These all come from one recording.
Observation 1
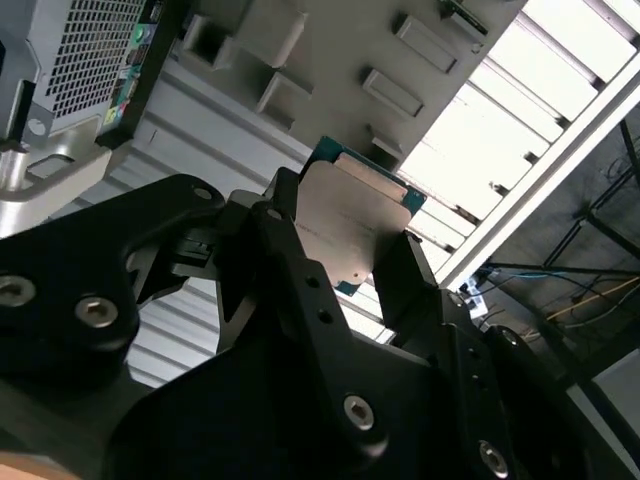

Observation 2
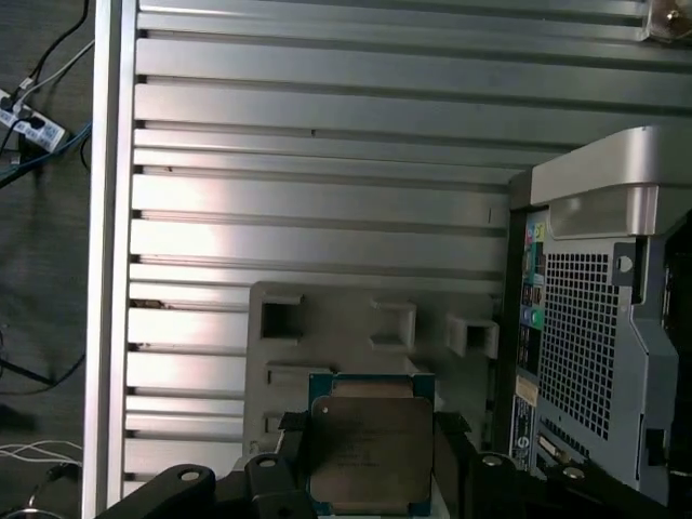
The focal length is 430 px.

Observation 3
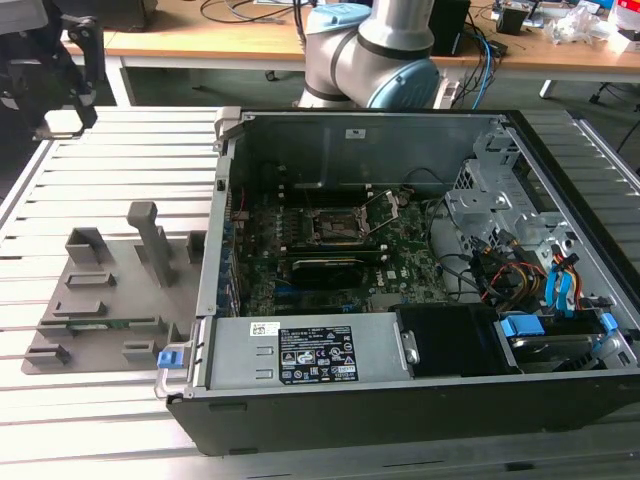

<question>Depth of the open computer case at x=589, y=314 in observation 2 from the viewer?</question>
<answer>27.5 cm</answer>
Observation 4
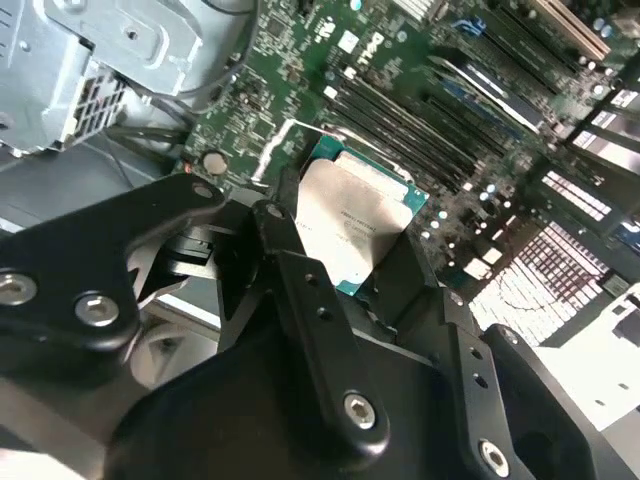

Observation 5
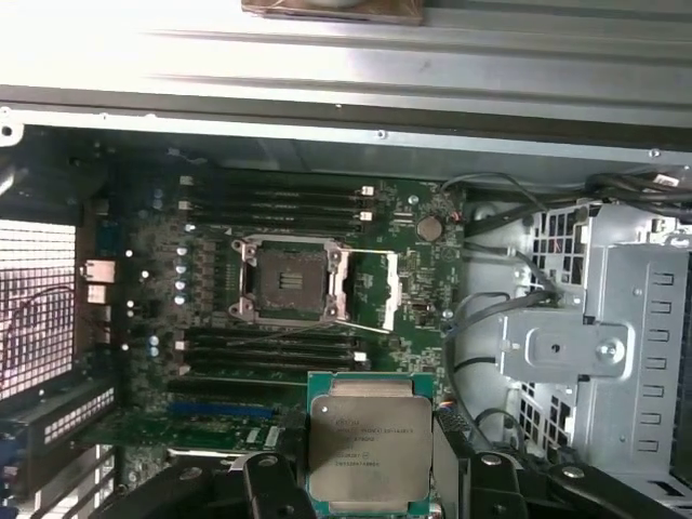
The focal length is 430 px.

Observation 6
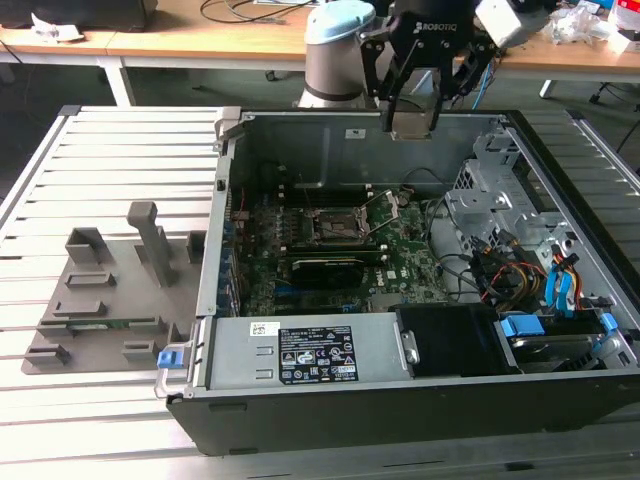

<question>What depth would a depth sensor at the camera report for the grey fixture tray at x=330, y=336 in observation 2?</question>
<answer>37.8 cm</answer>
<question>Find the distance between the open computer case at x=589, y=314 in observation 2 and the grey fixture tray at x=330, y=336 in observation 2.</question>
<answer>20.3 cm</answer>
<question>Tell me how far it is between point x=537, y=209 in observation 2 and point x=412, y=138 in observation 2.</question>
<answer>12.4 cm</answer>
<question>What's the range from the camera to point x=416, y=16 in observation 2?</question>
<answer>37.7 cm</answer>
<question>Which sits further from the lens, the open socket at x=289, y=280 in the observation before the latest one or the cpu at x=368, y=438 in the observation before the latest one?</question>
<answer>The open socket</answer>
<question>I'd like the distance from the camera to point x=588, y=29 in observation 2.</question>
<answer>38.4 cm</answer>
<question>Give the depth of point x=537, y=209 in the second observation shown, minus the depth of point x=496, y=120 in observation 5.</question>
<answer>13.0 cm</answer>
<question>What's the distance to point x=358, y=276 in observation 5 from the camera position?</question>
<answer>36.7 cm</answer>
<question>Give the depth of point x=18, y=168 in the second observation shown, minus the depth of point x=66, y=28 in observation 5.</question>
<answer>73.9 cm</answer>
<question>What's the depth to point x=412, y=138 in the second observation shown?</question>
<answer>38.5 cm</answer>
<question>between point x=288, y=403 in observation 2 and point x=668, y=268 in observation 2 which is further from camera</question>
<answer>Point x=288, y=403 in observation 2</answer>
